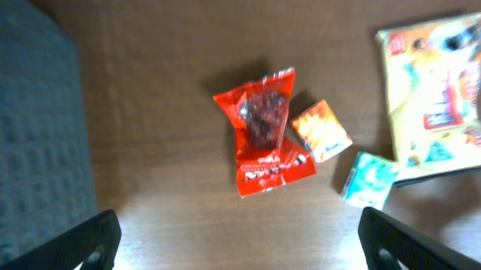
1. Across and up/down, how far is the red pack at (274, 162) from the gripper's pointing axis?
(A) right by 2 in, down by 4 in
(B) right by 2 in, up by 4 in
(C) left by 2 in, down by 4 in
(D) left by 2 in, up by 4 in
A
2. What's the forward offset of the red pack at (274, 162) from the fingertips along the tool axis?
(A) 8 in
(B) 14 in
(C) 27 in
A
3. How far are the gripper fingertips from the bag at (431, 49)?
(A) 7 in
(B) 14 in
B
